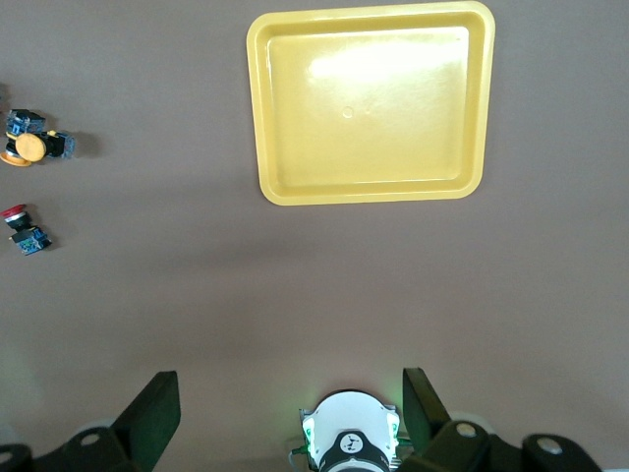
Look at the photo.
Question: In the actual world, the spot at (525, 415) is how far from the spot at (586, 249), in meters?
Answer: 0.346 m

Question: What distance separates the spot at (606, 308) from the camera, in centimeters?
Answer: 65.3 cm

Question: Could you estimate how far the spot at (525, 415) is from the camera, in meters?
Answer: 0.730 m

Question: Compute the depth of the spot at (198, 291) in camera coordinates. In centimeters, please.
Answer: 66.4 cm

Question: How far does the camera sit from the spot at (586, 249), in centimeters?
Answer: 62.0 cm

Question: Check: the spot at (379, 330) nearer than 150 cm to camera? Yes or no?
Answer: yes

